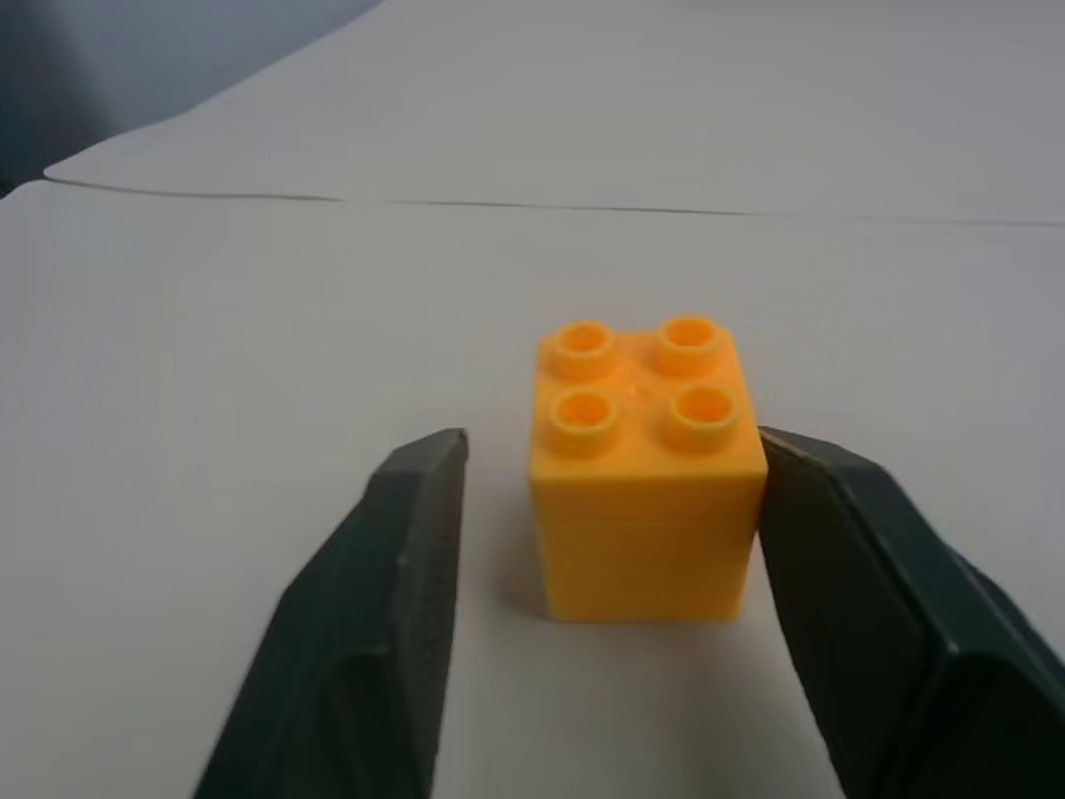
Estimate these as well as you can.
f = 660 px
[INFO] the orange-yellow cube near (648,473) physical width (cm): 3.0
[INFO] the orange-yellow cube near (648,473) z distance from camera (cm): 8.3
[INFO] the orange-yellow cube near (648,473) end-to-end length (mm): 45
